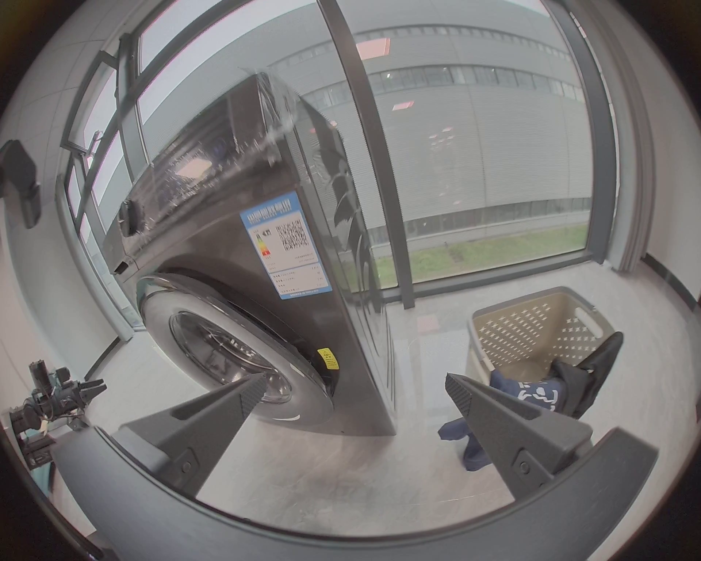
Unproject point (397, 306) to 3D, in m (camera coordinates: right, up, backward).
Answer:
(0.267, -0.148, -1.057)

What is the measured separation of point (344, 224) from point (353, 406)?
370 mm

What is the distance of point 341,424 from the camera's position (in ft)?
1.505

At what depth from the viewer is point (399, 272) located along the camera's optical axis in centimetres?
90.2

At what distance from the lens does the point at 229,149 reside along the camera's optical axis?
13.0 centimetres

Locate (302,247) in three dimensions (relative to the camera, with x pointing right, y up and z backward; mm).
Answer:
(-47, 32, -183)

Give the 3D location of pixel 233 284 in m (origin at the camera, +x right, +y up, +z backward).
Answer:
(-0.151, -0.006, -0.222)

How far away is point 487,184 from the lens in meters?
0.772

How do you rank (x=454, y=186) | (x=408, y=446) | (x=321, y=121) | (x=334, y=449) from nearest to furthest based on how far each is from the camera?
1. (x=321, y=121)
2. (x=408, y=446)
3. (x=334, y=449)
4. (x=454, y=186)

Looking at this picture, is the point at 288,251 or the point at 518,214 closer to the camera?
the point at 288,251

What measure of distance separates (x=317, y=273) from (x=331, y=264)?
1.7 cm

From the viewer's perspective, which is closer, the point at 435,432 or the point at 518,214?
the point at 435,432

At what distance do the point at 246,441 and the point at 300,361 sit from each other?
74.2 centimetres

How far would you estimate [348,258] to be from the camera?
261mm

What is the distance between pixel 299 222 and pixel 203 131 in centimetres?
13.9

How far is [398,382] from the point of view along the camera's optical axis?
2.195 ft

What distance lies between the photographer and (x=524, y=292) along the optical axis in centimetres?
81.3

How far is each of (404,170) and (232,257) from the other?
2.866ft

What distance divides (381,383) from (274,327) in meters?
0.246

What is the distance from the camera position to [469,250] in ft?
3.169

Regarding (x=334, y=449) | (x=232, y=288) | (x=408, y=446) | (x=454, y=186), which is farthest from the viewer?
(x=454, y=186)

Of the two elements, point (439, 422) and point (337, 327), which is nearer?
point (337, 327)

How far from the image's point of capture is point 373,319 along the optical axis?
0.364 m
